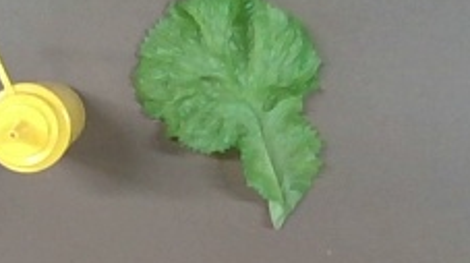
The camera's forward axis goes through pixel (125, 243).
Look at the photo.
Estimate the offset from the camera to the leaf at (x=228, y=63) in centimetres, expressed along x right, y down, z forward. [7.0, -12.2, 54.1]
